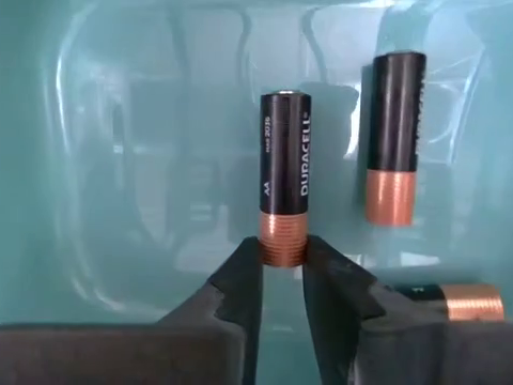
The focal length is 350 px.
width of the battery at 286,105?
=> 12 millimetres
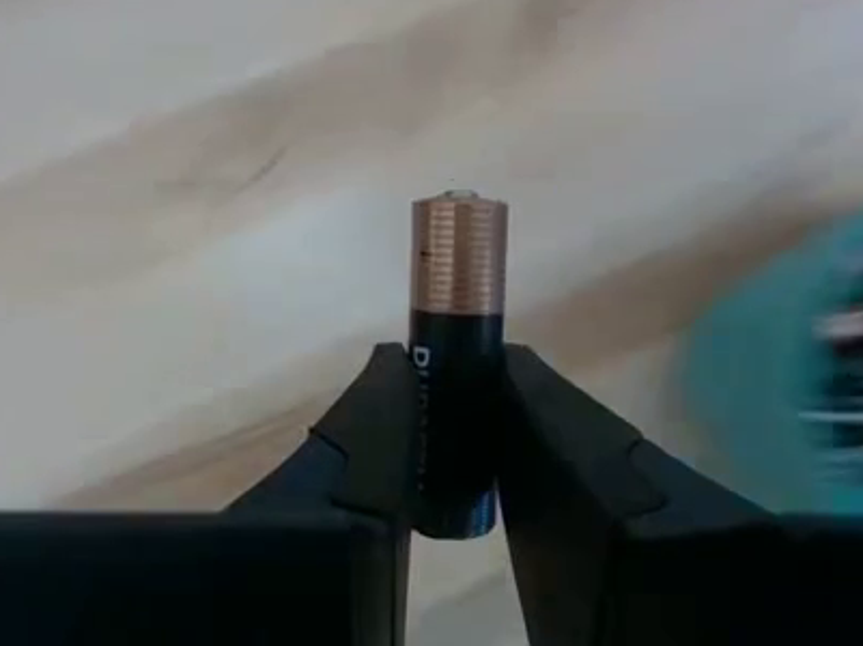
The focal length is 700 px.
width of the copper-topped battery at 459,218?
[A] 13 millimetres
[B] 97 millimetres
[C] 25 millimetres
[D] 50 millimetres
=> [A] 13 millimetres
